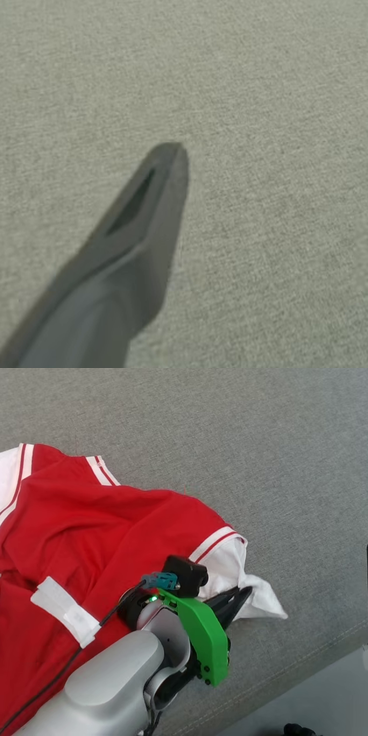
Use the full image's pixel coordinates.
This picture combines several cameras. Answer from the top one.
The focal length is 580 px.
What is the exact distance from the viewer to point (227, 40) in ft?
1.109

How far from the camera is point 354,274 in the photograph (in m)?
0.214

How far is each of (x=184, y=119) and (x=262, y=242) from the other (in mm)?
85

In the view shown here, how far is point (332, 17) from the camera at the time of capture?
35.3 cm

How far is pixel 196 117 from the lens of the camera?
0.287m

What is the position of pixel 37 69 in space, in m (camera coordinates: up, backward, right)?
(0.064, -0.329, -0.080)

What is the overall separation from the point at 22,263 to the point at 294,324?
0.105m

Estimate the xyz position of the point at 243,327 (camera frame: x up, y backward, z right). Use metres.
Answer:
(-0.050, -0.207, 0.021)

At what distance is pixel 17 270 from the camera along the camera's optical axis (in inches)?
9.16

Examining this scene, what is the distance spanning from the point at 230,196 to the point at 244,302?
0.050 metres

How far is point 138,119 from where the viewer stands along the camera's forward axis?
0.948ft

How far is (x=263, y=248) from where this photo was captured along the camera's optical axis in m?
0.227

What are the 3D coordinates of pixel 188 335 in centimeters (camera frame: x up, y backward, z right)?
(-5.2, -20.7, 0.2)

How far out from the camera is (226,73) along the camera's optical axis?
31.1cm

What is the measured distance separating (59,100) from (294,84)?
121mm

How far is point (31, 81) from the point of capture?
32.1 cm

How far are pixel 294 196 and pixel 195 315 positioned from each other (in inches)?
2.59
